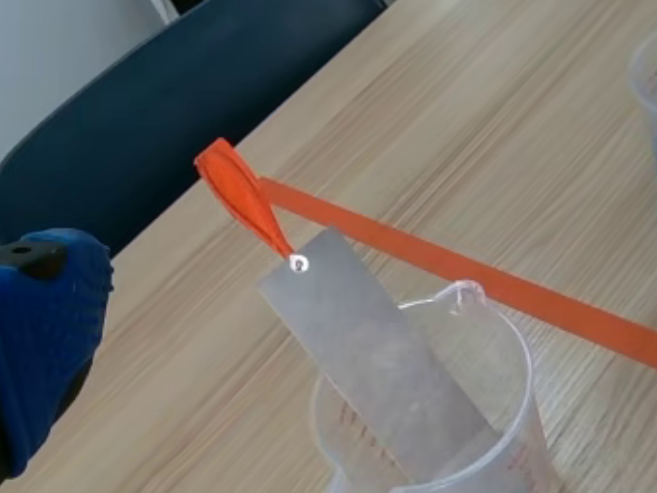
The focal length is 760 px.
The distance between the lens and the spot at column 565, row 20 is 60 centimetres.
The range from the camera to the spot at column 203, row 37 is 73 centimetres.
As far as I can tell, the spot at column 528, row 229 is 46 centimetres from the camera.
Measured from the camera, the closer of the spot at column 147, row 24 and the spot at column 263, row 451 is the spot at column 263, row 451.
In camera coordinates, the spot at column 275, row 459 has a depth of 41 centimetres.
In this image, the depth of the spot at column 207, row 213 is roughly 61 centimetres.
